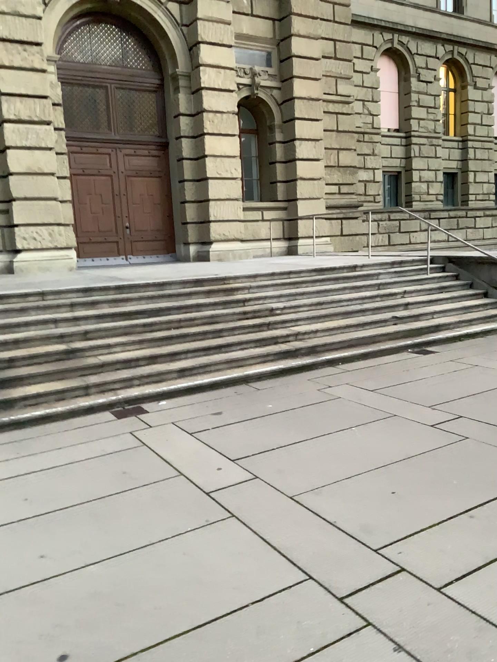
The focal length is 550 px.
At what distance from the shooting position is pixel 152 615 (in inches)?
94.6

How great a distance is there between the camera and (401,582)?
254 centimetres

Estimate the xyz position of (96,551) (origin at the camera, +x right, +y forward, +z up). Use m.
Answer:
(-0.81, 2.94, -1.22)

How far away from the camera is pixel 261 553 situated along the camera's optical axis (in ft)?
9.28

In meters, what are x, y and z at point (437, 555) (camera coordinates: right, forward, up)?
(0.94, 2.73, -1.15)

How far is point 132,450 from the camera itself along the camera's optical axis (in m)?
4.44

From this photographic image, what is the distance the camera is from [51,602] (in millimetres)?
2541

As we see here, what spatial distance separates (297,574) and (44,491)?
1.97m

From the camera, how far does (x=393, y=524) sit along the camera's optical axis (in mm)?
3045

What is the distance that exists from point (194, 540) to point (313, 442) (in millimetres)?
1642

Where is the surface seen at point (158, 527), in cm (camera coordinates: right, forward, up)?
(-51, 315, -117)

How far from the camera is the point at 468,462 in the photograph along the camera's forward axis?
3844 mm

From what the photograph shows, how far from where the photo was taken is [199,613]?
2400 mm

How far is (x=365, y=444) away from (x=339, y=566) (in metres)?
1.68

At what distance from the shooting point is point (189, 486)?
12.1 feet
